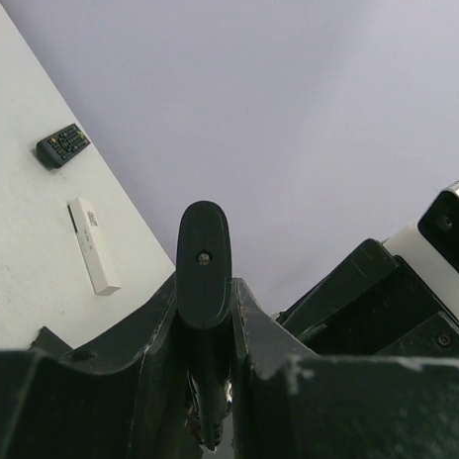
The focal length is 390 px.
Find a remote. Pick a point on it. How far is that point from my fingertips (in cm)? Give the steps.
Where the fingertips would meet: pixel (209, 282), depth ≈ 14.9 cm
Remote: pixel (58, 148), depth ≈ 59.6 cm
Ahead = object depth - fingertip depth = 59.6 - 14.9 = 44.7 cm
Right of the fingertips ≈ -24.7 cm
Down from the fingertips ≈ -15.4 cm
Straight-line distance = √(ahead² + right² + down²) = √(44.7² + (-24.7)² + (-15.4)²) = 53.3 cm
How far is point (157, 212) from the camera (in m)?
0.83
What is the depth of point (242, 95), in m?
0.76
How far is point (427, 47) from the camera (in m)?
0.71
